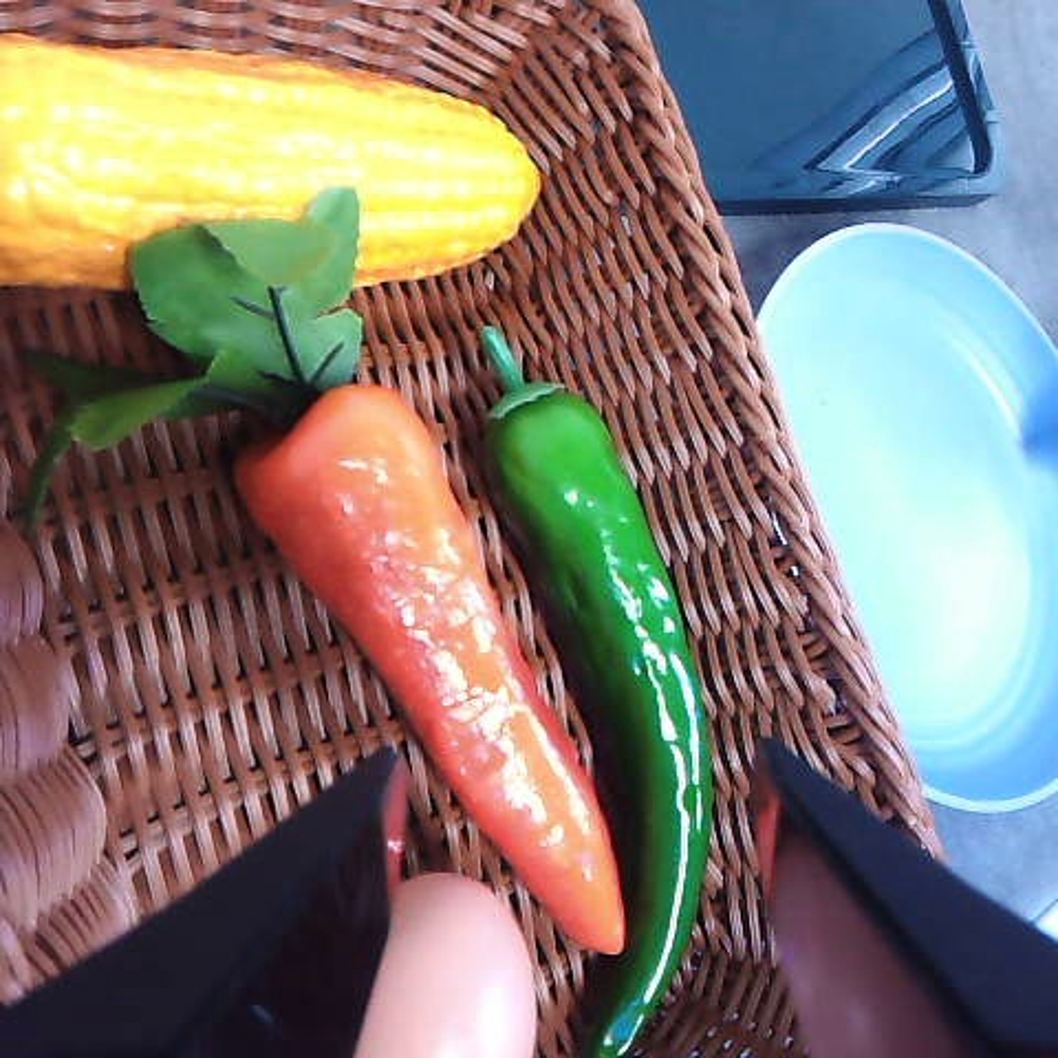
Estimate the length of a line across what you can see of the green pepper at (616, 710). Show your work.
True span ≈ 14.6 cm
Edge pixels: (564, 387), (663, 999)
Apparent span = √((663 − 564)² + (999 − 387)²) = 620 px
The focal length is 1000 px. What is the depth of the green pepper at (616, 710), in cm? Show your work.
Depth = focal length × true span / apparent span = 1000 × 14.6 / 620 = 23.5 cm
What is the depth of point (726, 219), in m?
0.345
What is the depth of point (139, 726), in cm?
20.1
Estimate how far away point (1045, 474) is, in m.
0.414
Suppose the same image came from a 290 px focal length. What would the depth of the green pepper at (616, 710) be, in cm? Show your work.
Depth = focal length × true span / apparent span = 290 × 14.6 / 620 = 6.8 cm
